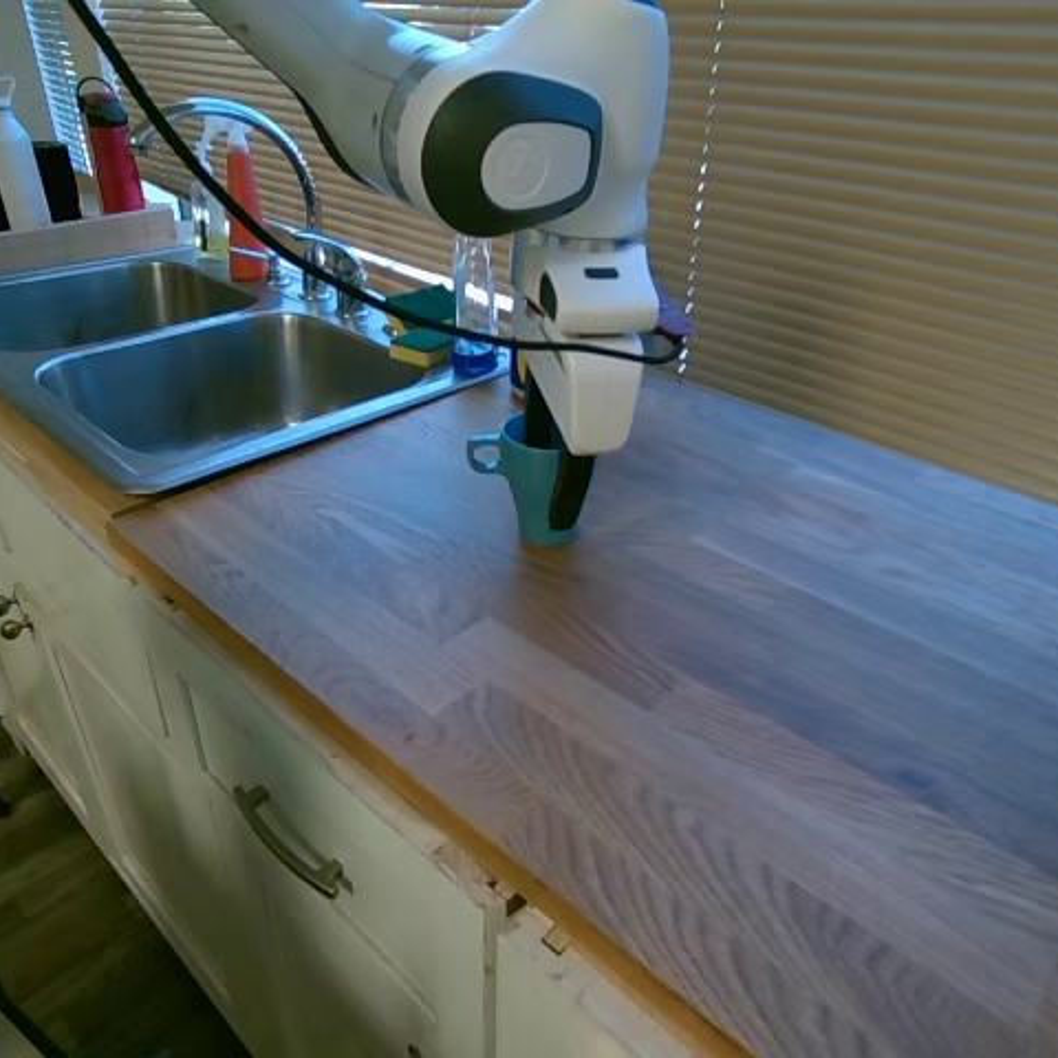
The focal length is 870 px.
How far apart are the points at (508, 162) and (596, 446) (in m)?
0.179
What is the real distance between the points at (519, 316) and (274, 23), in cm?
27.7
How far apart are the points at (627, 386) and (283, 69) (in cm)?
26.8
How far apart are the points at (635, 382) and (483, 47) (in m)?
0.201
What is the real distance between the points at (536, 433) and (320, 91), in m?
0.297
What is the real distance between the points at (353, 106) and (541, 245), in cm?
13.4
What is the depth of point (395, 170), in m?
0.474
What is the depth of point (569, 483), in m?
0.618
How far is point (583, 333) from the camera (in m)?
0.519
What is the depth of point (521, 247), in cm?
55.1
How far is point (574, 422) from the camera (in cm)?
53.7
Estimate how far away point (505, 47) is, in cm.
44.7
